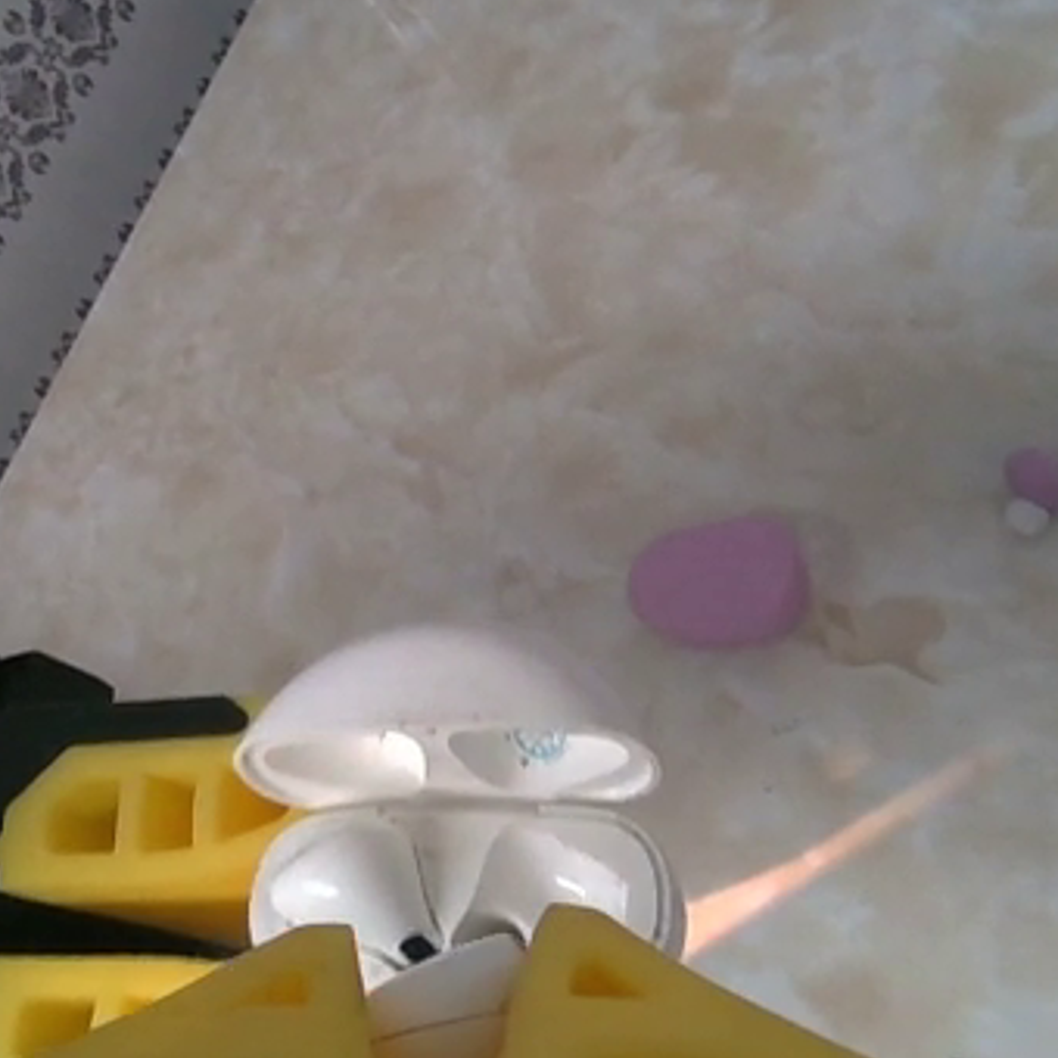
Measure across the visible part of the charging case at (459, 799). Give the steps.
Physical size ≈ 4.1 cm
Edge pixels: (304, 816), (656, 779)
Apparent size = √((656 − 304)² + (816 − 779)²) = 354 px
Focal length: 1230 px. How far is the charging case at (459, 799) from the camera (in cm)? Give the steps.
Distance from the camera = focal length × physical size ÷ apparent size = 1230 × 4.1 ÷ 354 = 14.2 cm
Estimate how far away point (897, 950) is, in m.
0.359
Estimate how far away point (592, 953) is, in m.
0.084
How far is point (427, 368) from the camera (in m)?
0.563
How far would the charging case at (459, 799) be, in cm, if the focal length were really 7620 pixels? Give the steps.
Distance from the camera = focal length × physical size ÷ apparent size = 7620 × 4.1 ÷ 354 = 88.3 cm
